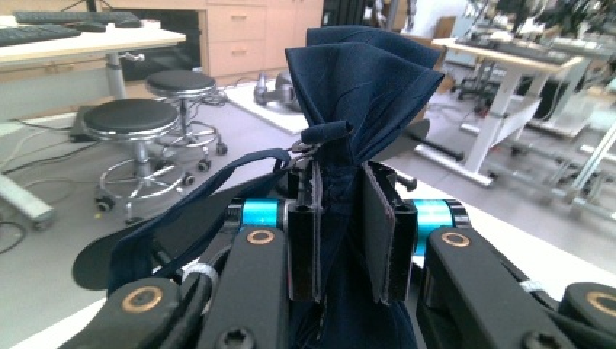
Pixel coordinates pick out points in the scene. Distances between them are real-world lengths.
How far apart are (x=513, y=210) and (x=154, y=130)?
1.730 metres

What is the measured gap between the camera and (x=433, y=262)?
0.068 m

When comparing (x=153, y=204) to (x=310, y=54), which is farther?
(x=153, y=204)

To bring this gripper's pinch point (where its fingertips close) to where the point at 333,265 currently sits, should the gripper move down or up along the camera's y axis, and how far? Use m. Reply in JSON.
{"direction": "down", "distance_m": 0.018}

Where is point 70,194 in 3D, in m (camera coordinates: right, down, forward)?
(-1.022, 0.084, 1.345)

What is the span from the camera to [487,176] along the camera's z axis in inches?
74.44

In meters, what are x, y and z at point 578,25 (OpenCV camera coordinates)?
(1.161, -0.639, 1.345)

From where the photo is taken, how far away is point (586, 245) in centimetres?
145.6

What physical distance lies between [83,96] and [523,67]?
2.106 m

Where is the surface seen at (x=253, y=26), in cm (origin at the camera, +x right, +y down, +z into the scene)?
(-47.3, -127.8, 272.3)

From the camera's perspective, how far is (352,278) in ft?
0.288

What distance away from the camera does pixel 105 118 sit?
1.085m

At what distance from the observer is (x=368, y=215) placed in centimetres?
8.7

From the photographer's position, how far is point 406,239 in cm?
7.5

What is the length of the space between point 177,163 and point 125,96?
44.2cm

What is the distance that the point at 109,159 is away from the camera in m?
1.599

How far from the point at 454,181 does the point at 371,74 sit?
193.8cm

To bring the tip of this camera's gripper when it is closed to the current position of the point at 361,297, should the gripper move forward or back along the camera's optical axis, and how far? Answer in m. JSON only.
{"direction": "back", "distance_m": 0.027}

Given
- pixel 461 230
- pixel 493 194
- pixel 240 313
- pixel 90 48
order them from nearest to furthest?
pixel 240 313
pixel 461 230
pixel 90 48
pixel 493 194

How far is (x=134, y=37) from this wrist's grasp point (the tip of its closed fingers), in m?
1.407

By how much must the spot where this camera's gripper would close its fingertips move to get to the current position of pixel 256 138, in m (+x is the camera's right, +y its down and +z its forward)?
(-0.338, -0.234, 1.896)

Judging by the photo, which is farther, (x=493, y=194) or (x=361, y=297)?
(x=493, y=194)

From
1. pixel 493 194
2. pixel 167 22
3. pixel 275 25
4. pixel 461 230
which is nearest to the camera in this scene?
pixel 461 230

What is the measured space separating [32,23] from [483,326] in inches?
63.08

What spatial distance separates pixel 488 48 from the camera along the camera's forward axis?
1.635 metres

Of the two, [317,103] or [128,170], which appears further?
[128,170]

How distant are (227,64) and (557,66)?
2272 millimetres
